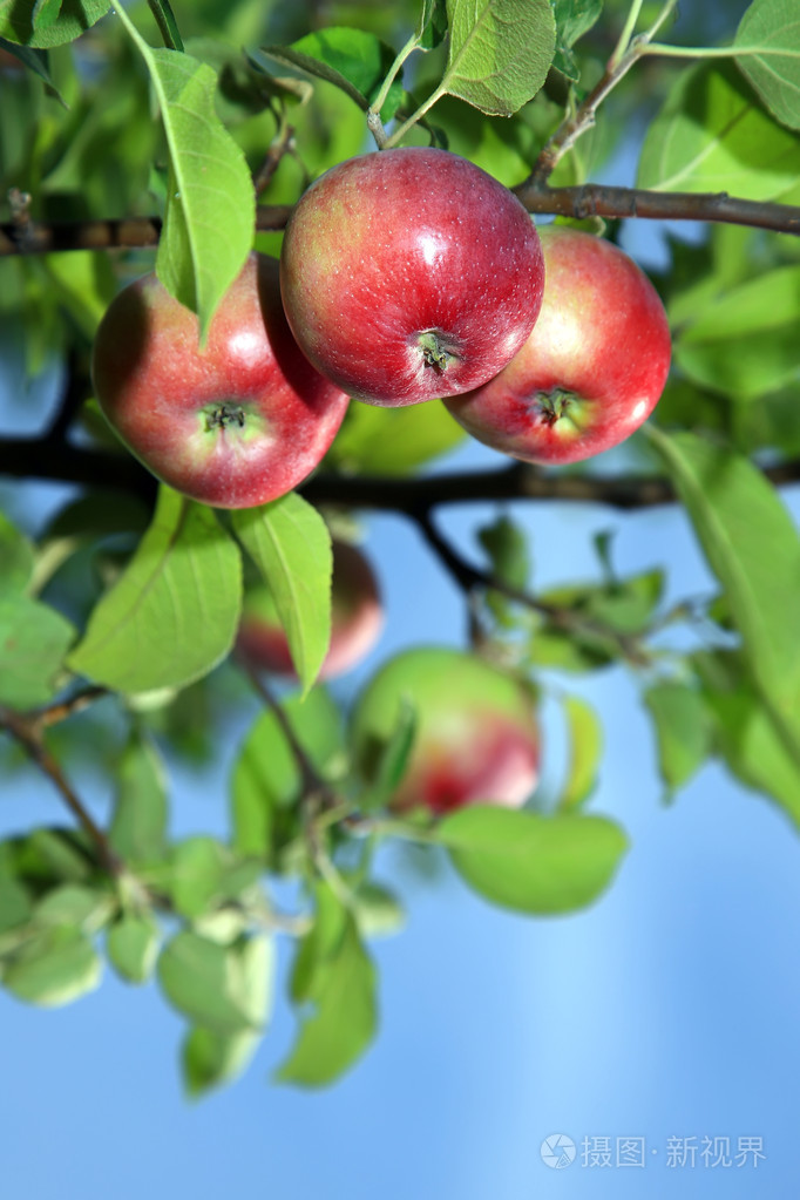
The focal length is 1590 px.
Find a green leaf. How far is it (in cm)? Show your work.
Location: (198, 184)
Edges: (121, 8), (203, 340)
Span in pixels = sqrt((203 - 121)**2 + (340 - 8)**2) = 342 px
True span ~ 8.3 cm
Distance from the camera = focal length * true span / span in pixels = 1590 * 8.3 / 342 = 38.6 cm
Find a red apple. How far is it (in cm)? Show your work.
Location: (411, 276)
Edges: (280, 266), (542, 283)
Span in pixels = sqrt((542 - 280)**2 + (283 - 266)**2) = 263 px
True span ~ 6.7 cm
Distance from the camera = focal length * true span / span in pixels = 1590 * 6.7 / 263 = 40.5 cm
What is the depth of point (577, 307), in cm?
44.4
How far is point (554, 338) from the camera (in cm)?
44.8
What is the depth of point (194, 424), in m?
0.45
